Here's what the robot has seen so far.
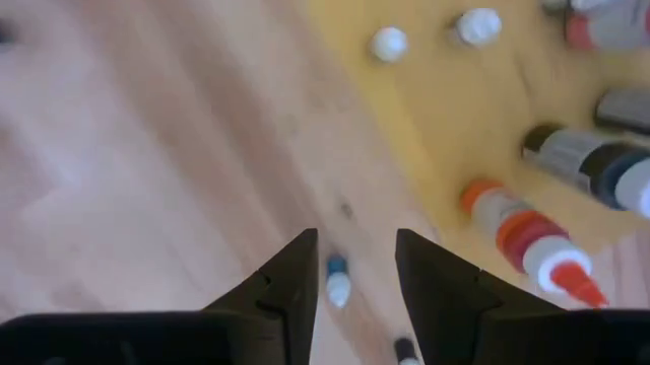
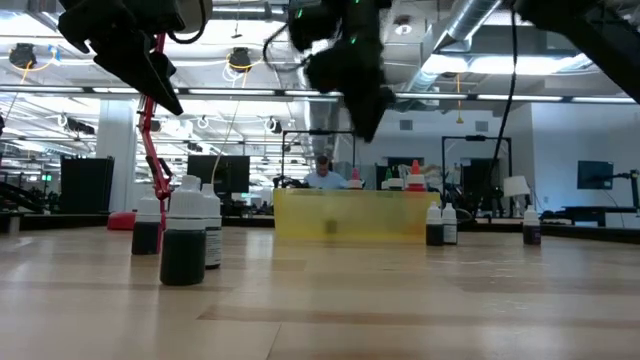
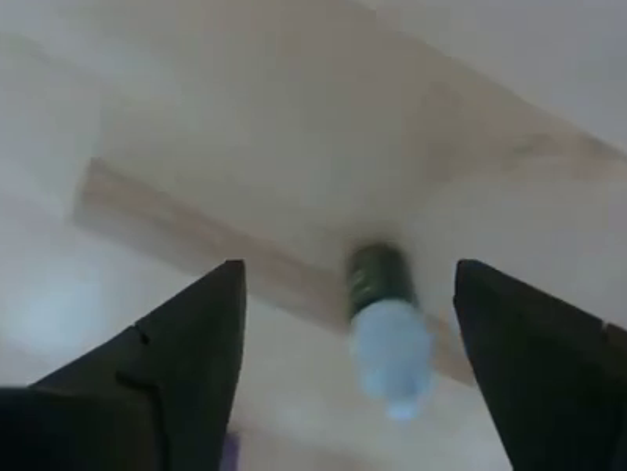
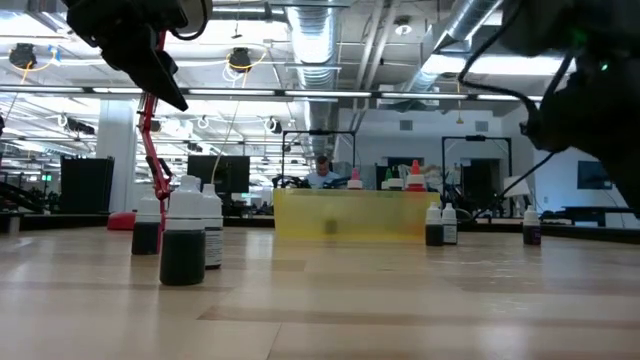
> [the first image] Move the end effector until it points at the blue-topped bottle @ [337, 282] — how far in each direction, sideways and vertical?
2 millimetres to the left and 102 millimetres down, then it's aligned.
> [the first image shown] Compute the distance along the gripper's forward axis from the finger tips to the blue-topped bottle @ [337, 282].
That'd be 114 millimetres.
